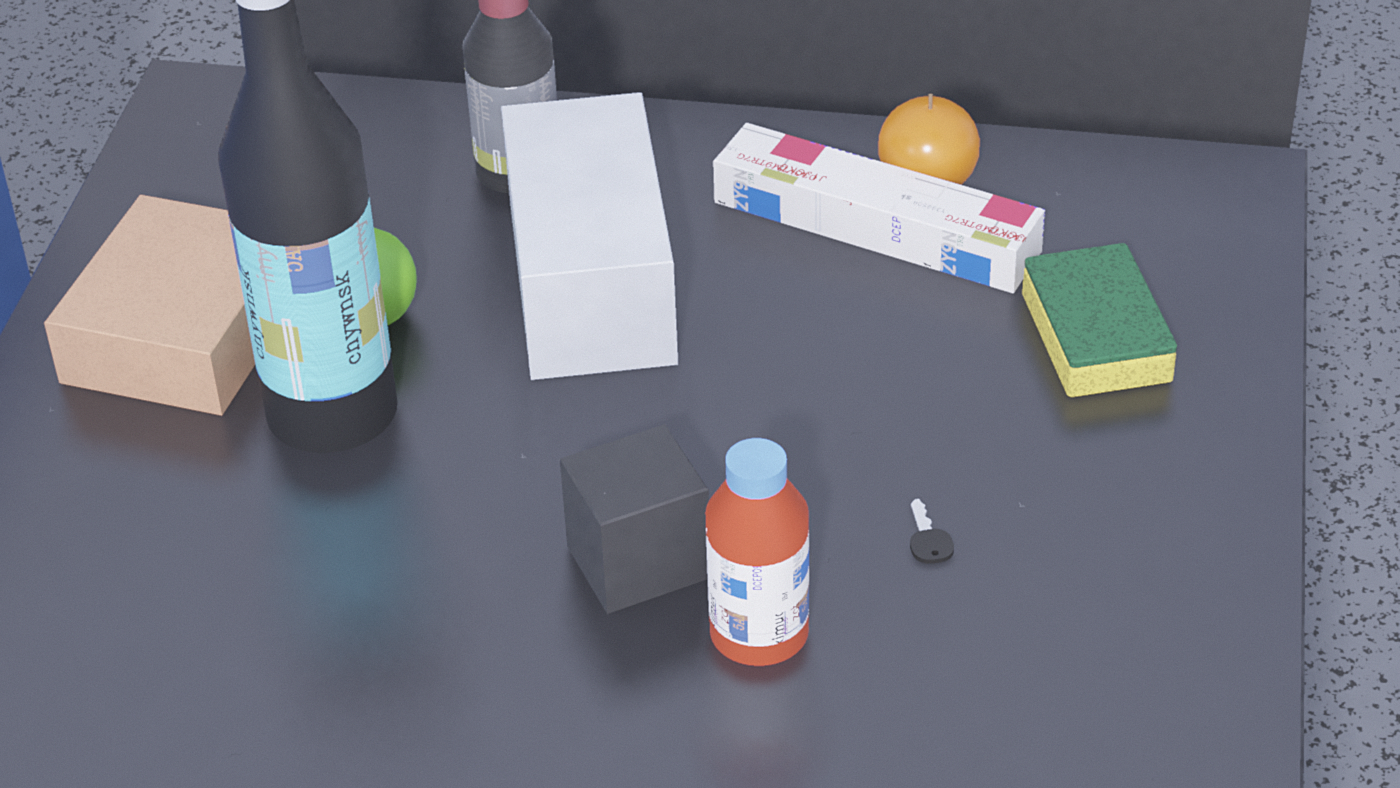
Can you tell how far the box at (x=879, y=206) is from the camera? In meters, please.
It's roughly 1.62m from the lens.

How far from the camera would you say the sponge at (x=1098, y=320) is? In meters, please.
That's 1.54m.

Can you estimate how far the point at (x=638, y=109) is from the sponge at (x=1098, y=320)? In meters, please.
Best guess: 0.31m.

State how much farther from the camera the point at (x=12, y=145) is than the point at (x=886, y=121). In meters, please.
Roughly 1.09m farther from the camera.

Report the point-to-point distance between the point at (x=12, y=145) and the box at (x=879, y=206). In meters, please.
approx 1.41m

